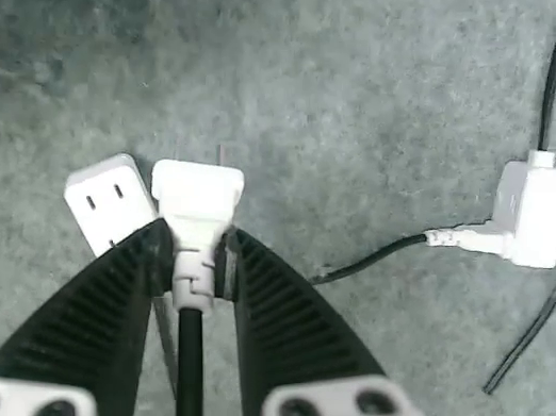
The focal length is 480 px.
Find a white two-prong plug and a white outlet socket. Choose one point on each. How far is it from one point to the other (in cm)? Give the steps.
White two-prong plug: pixel (197, 190), depth ≈ 13.3 cm
White outlet socket: pixel (111, 202), depth ≈ 20.0 cm
Gap in the image plane ≈ 4.1 cm
Depth gap = 20.0 − 13.3 = 6.7 cm
Distance = √(gap in the image plane² + depth gap²) = √(4.1² + 6.7²) = 7.9 cm
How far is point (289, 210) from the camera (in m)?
0.235
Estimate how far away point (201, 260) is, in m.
0.127
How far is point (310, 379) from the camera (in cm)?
8.1
